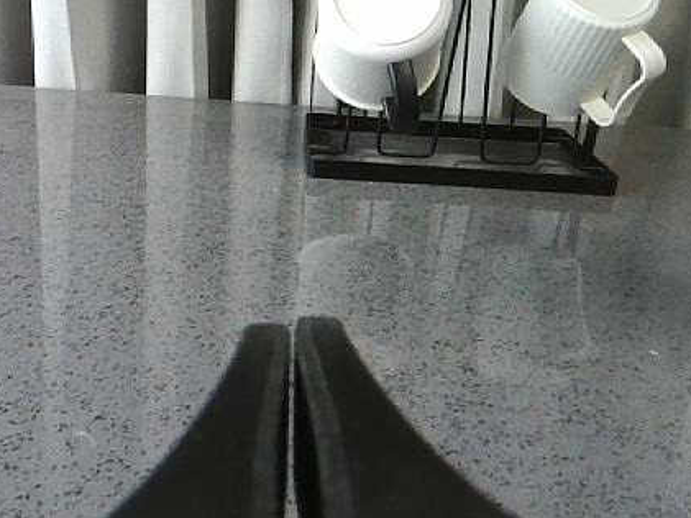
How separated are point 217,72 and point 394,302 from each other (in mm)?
432

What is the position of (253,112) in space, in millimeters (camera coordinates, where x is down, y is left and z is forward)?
(-132, 83, 715)

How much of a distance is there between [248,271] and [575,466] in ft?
0.640

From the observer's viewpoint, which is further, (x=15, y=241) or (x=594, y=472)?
(x=15, y=241)

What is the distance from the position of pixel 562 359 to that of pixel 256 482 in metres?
0.325

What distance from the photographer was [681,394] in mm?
366

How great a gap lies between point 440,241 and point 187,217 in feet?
0.511

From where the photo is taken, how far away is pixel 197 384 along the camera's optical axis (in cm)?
33.8

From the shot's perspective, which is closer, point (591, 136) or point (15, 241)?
point (15, 241)

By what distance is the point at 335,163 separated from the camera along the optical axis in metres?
0.572

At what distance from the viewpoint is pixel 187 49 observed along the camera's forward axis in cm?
73.4

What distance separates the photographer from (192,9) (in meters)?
0.717

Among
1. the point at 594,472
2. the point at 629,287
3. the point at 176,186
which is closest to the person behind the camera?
the point at 594,472

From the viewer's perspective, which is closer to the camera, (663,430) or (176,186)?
(663,430)

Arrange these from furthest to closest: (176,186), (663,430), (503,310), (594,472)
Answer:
(176,186)
(503,310)
(663,430)
(594,472)

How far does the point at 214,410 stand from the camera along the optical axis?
0.291 feet

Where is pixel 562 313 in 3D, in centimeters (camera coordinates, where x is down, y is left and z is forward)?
(2.7, -11.0, 42.2)

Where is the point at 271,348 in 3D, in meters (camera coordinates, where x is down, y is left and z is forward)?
(0.011, 0.010, 0.105)

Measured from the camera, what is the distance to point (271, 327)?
112mm

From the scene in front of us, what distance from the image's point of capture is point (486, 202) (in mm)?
558

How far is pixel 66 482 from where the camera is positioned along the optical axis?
0.284 metres

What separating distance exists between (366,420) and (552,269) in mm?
401

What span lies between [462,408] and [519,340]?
0.068 meters
